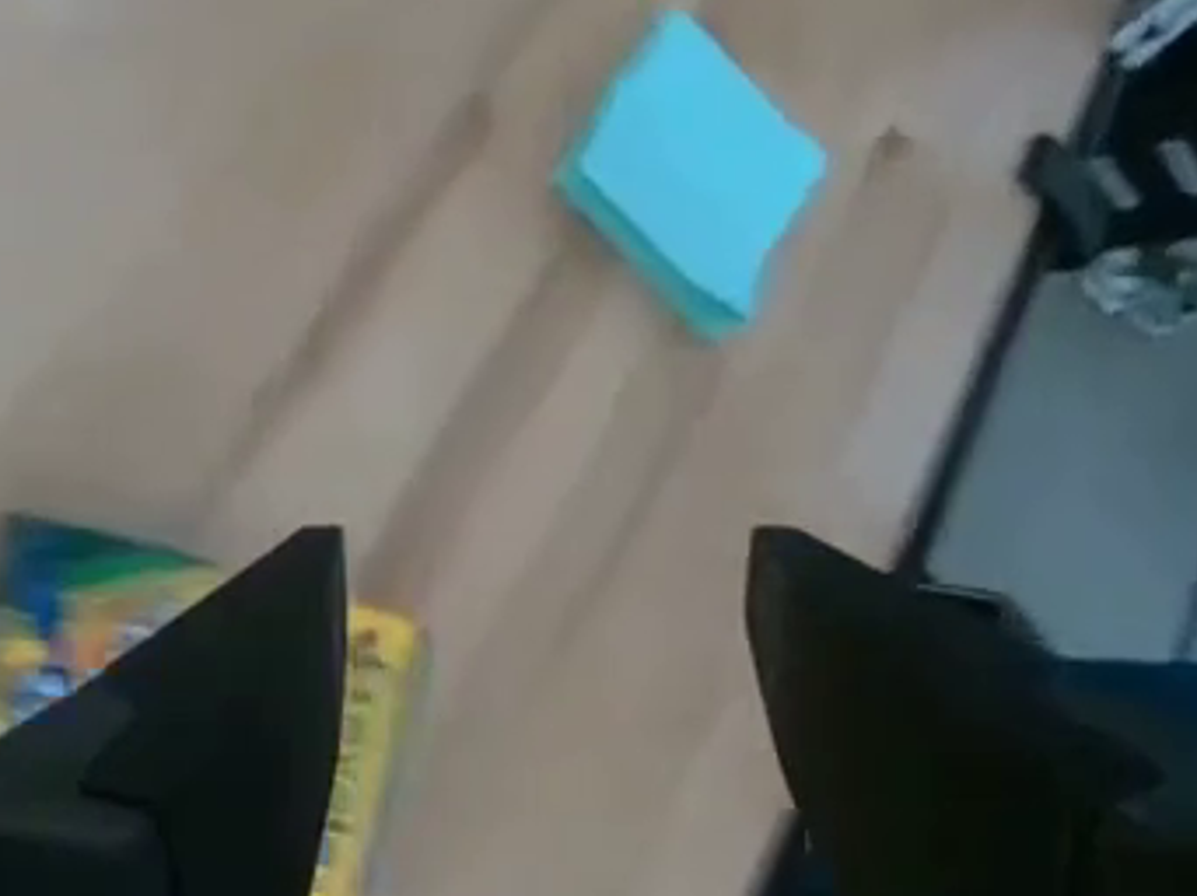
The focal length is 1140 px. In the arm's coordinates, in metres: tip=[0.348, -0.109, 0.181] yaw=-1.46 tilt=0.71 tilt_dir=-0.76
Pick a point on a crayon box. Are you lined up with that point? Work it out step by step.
Crayon box: at (372, 736)
Where the gripper would land if it went straight down: (87, 531)
Offset right in the image ≈ 0.067 m
Offset up in the image ≈ -0.050 m
Image right, in the arm's axes = (cos(yaw), sin(yaw)) = (cos(-1.46), sin(-1.46)) = (0.111, -0.994)
Image up, in the arm's axes = (-sin(yaw), cos(yaw)) = (0.994, 0.111)
Move = offset right × image right + offset up × image up = 0.067 × (0.111, -0.994) + (-0.050) × (0.994, 0.111) = (-0.042, -0.072) m
Target = tip + move = (0.348, -0.109) + (-0.042, -0.072) = (0.306, -0.181) m
Distance to move = √((-0.042)² + (-0.072)²) = 0.083 m
Lined up (within 0.02 m)? 0.083 ≥ 0.02, so no
